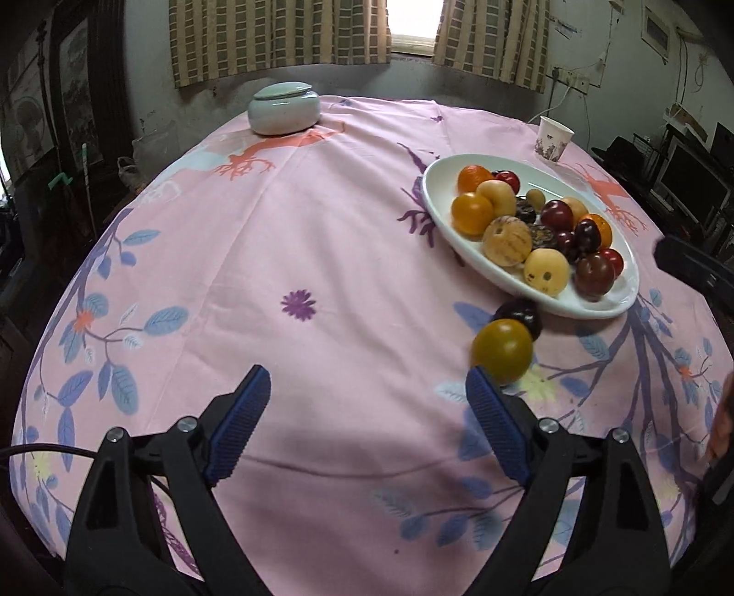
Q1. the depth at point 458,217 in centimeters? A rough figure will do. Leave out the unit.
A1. 23

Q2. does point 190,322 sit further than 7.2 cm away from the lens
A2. yep

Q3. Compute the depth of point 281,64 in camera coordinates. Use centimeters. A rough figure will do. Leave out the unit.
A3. 75

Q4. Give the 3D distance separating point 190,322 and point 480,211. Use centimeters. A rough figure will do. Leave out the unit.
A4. 25

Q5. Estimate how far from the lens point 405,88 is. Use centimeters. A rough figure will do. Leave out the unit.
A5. 91

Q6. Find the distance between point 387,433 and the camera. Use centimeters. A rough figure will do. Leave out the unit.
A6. 14

